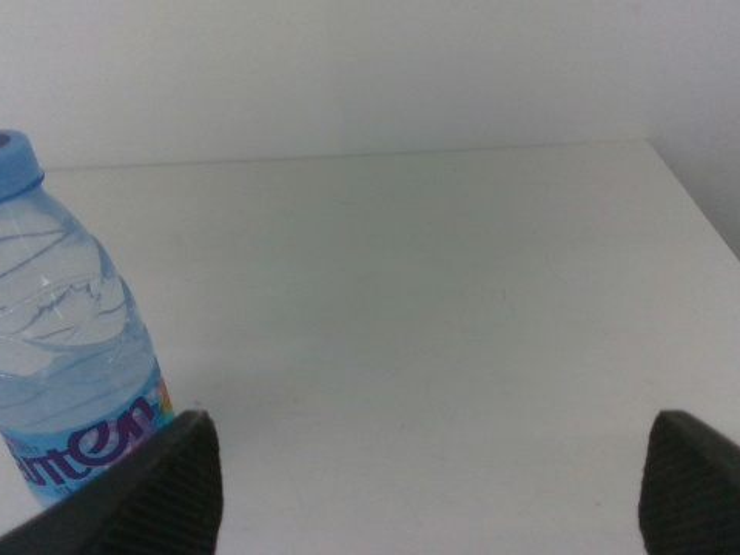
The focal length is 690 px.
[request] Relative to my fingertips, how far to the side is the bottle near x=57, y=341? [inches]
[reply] 5.0 in to the left
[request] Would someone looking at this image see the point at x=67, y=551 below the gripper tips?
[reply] yes
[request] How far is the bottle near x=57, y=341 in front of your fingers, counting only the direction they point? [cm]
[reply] ~12.5 cm
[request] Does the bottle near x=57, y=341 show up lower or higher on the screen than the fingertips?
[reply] higher
